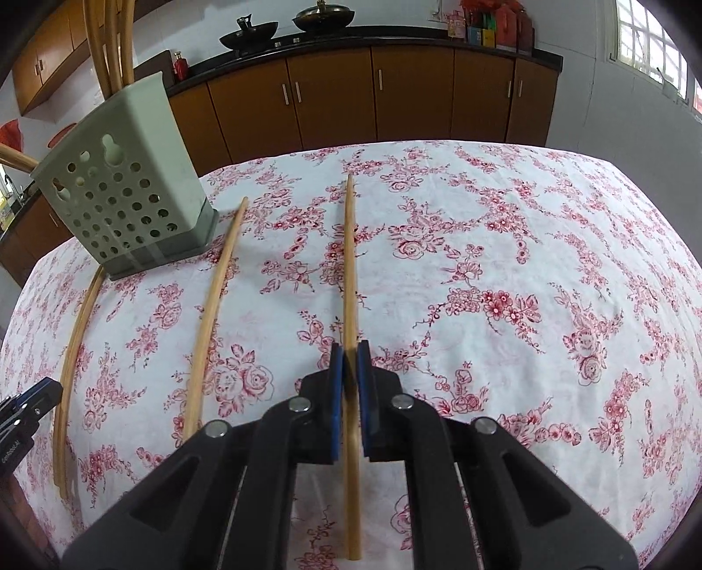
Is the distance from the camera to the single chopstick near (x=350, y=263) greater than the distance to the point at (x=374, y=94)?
No.
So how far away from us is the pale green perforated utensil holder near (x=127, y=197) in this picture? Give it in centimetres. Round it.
Estimated at 14 cm.
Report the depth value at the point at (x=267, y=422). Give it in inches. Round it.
3 in from the camera.
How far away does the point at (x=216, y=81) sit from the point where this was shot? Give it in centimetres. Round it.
Close to 85 cm.
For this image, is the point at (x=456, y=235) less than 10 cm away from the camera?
No.
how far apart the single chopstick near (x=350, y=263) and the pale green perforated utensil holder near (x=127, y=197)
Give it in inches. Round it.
Estimated: 7 in.
